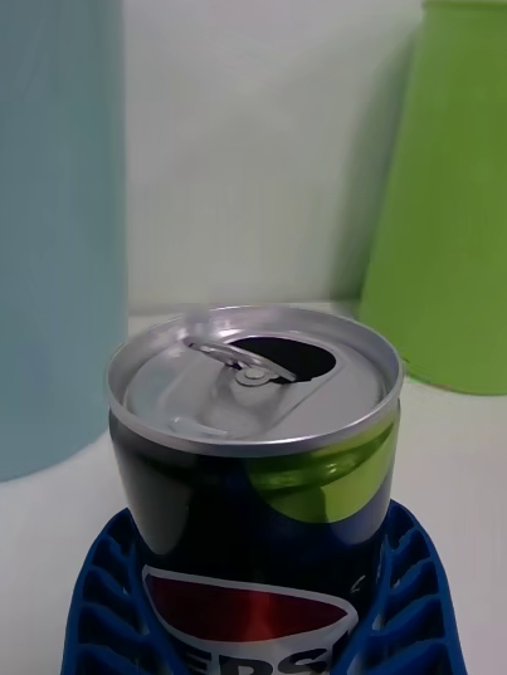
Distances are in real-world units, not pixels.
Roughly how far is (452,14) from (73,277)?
238 mm

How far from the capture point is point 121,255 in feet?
0.79

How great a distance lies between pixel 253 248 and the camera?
15.13 inches

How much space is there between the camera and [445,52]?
0.27m

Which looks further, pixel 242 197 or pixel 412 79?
pixel 242 197

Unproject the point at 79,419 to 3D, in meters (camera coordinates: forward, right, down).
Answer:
(0.247, -0.086, 0.041)

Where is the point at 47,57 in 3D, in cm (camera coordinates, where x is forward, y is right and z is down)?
(16.1, -6.6, -9.0)

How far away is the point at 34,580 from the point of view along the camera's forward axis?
201 mm

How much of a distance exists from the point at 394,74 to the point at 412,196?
0.10 meters

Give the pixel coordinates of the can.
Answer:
(257, 494)

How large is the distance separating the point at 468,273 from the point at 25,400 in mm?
253

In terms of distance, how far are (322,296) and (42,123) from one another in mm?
289

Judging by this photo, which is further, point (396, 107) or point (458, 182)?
point (396, 107)

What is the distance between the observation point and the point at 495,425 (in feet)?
1.03

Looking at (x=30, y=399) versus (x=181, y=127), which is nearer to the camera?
(x=30, y=399)

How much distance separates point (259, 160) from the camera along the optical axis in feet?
1.14

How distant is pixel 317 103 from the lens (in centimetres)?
33.8

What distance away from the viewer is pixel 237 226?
371mm
